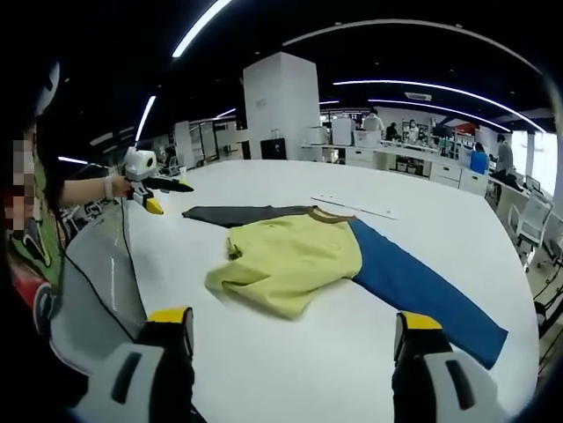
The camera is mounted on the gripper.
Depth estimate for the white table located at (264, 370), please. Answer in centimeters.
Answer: 16.4cm.
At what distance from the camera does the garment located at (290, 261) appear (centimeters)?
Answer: 33.3cm.
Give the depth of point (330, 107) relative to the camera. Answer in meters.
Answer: 5.458m.
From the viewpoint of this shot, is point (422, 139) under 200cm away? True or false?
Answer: False.
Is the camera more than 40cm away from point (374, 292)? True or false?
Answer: False.
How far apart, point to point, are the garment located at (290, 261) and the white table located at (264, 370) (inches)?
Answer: 7.9in.
